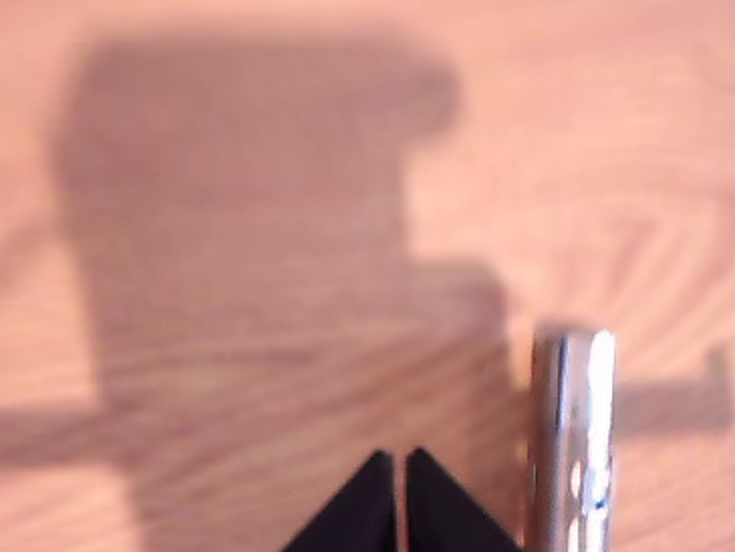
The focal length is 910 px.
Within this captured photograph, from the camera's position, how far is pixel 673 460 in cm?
21.7

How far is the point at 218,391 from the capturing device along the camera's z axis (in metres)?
0.215

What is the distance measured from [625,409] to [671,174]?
0.060 meters

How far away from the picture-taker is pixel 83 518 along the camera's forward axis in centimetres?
21.0

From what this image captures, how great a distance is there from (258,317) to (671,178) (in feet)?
0.355

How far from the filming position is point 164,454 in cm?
21.3

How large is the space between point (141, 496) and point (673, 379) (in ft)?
0.424

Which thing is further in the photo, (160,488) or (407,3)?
(407,3)

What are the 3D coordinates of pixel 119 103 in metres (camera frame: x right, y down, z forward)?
(-0.061, -0.042, 0.225)

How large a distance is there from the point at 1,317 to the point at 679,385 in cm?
16.3

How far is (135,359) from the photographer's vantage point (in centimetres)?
21.6

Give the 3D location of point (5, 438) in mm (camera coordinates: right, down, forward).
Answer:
(-84, 38, 212)

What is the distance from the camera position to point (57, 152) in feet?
0.730

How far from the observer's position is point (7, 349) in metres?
0.215

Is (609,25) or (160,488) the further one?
(609,25)

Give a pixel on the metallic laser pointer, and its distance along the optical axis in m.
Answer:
(574,460), 0.201 m

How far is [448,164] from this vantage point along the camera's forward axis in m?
0.226
